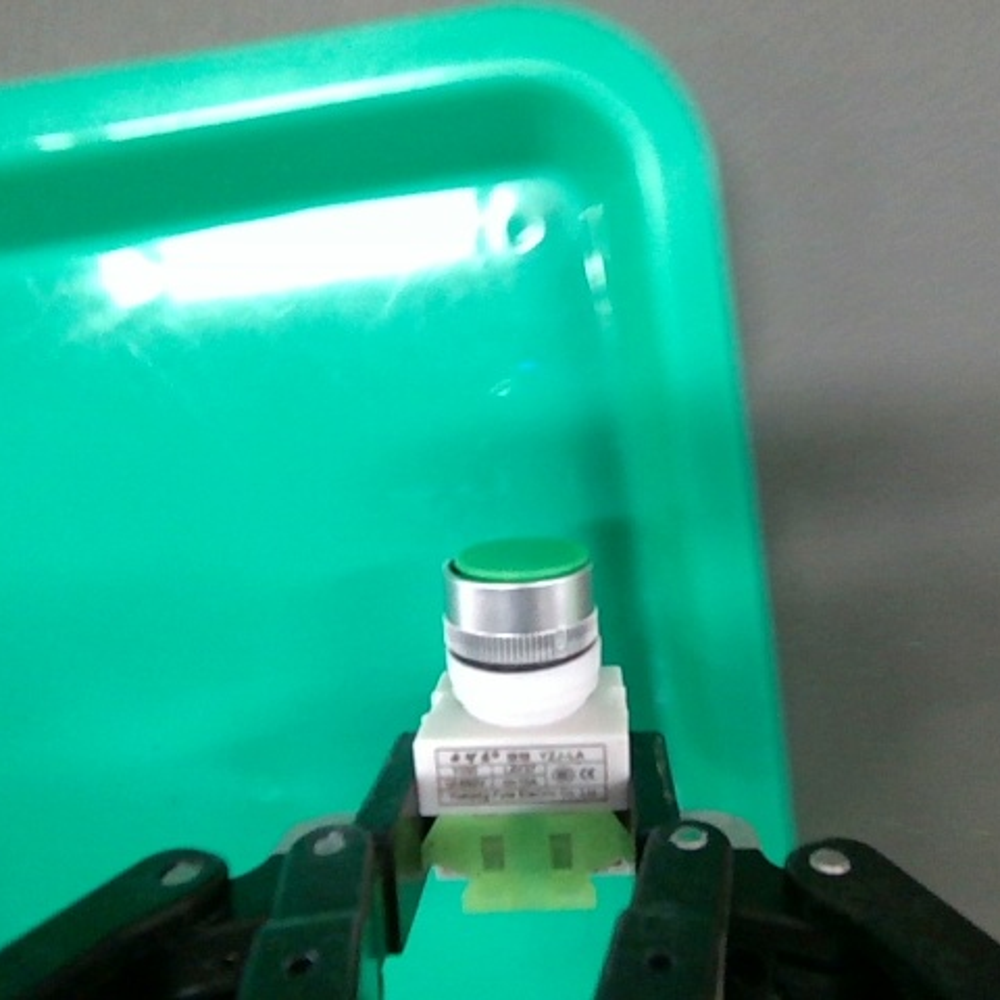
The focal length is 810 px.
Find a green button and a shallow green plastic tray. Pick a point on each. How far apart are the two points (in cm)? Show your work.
Green button: pixel (509, 561), depth ≈ 14.3 cm
Shallow green plastic tray: pixel (288, 321), depth ≈ 18.5 cm
Difference across the image ≈ 7.6 cm
Depth difference = 18.5 - 14.3 = 4.2 cm
Total distance = sqrt(difference across the image^2 + depth difference^2) = sqrt(7.6^2 + 4.2^2) = 8.7 cm
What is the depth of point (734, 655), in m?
0.18
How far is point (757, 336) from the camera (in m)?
0.19
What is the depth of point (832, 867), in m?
0.11
